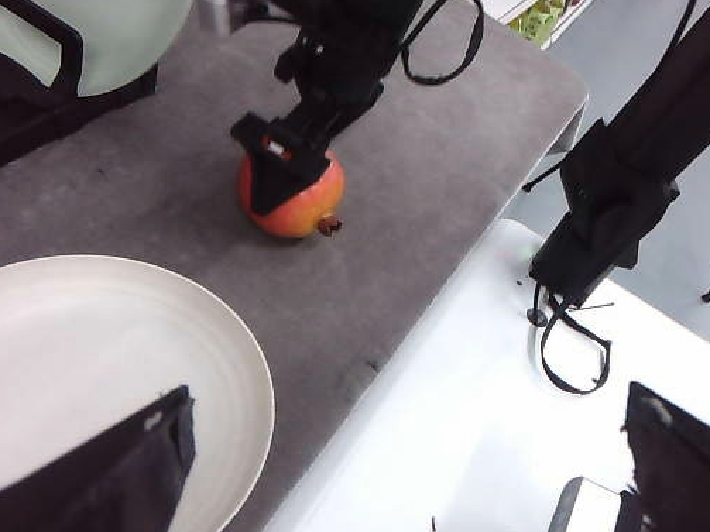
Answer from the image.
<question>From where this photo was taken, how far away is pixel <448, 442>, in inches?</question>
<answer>roughly 17.4 inches</answer>
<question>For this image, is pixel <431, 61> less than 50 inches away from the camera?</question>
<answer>yes</answer>
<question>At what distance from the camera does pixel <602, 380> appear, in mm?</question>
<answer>roughly 518 millimetres</answer>
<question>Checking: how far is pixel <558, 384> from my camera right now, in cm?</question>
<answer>roughly 50.2 centimetres</answer>
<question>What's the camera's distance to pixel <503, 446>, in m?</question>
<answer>roughly 0.455 metres</answer>
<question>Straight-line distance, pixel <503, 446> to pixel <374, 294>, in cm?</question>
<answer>roughly 14.9 centimetres</answer>
